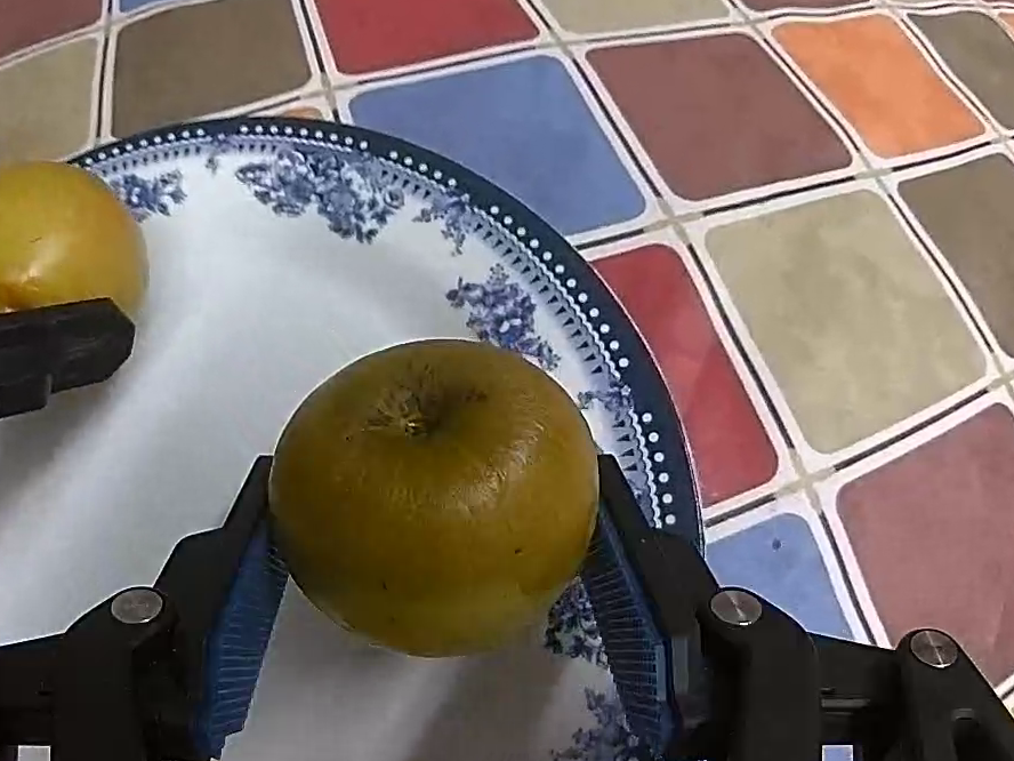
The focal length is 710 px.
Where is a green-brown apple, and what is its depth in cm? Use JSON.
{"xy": [433, 497], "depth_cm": 8.5}
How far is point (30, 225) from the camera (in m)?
0.126
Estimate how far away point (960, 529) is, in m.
0.128
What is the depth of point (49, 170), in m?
0.135
